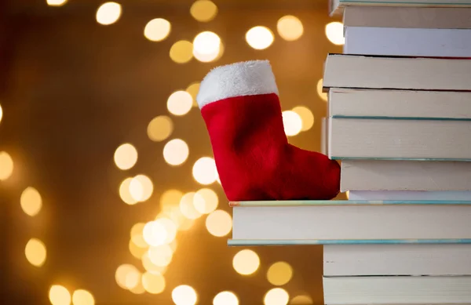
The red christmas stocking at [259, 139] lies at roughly 496 mm from the camera.
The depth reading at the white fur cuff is 492 mm.
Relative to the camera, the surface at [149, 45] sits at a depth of 667 mm.
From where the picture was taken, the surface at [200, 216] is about 659 mm away.
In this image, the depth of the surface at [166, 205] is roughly 657 mm.
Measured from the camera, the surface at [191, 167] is 659 mm away.
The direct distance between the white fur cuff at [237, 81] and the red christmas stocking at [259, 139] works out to 44 mm.
